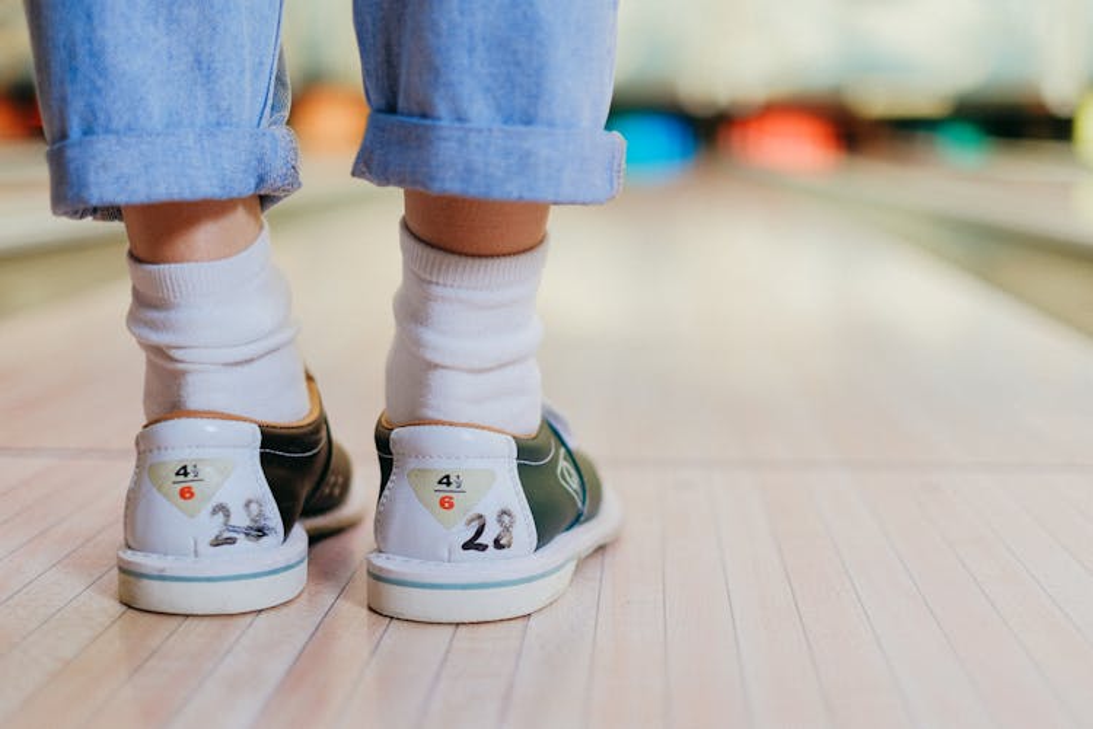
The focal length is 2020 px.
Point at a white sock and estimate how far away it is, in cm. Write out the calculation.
Position in the image: (467, 338)
Opposite edges: (461, 255), (471, 422)
Size in pixels = √((471 − 461)² + (422 − 255)²) = 167 px
Actual size ≈ 6.7 cm
Distance = focal length × actual size / size in pixels = 2020 × 6.7 / 167 = 81.0 cm
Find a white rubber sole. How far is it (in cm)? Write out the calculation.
Position in the image: (487, 578)
Opposite edges: (370, 607), (618, 531)
Size in pixels = √((618 − 370)² + (607 − 531)²) = 259 px
Actual size ≈ 10.4 cm
Distance = focal length × actual size / size in pixels = 2020 × 10.4 / 259 = 81.1 cm
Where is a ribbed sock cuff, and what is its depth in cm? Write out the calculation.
Position in the image: (469, 266)
Opposite edges: (402, 258), (541, 270)
Size in pixels = √((541 − 402)² + (270 − 258)²) = 140 px
Actual size ≈ 5.5 cm
Distance = focal length × actual size / size in pixels = 2020 × 5.5 / 140 = 79.4 cm
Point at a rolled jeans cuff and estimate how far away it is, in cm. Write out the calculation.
Position in the image: (493, 159)
Opposite edges: (362, 150), (621, 171)
Size in pixels = √((621 − 362)² + (171 − 150)²) = 260 px
Actual size ≈ 9.6 cm
Distance = focal length × actual size / size in pixels = 2020 × 9.6 / 260 = 74.6 cm
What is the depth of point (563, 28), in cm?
74.0
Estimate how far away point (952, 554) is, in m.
0.91
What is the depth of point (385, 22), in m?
0.76
